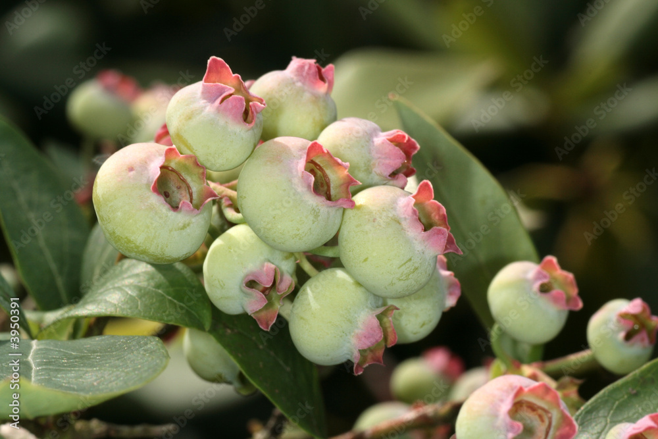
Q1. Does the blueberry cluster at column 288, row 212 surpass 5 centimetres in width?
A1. no

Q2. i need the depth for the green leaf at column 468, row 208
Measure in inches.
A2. Around 4.5 inches.

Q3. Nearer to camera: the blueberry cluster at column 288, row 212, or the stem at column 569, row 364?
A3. The blueberry cluster is nearer the lens.

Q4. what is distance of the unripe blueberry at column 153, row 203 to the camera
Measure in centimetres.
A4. Close to 8.4 centimetres.

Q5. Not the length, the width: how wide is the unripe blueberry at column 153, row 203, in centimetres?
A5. The unripe blueberry at column 153, row 203: about 1.1 centimetres.

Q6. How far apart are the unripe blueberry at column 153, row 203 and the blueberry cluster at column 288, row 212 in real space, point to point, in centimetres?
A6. approx 1.2 centimetres

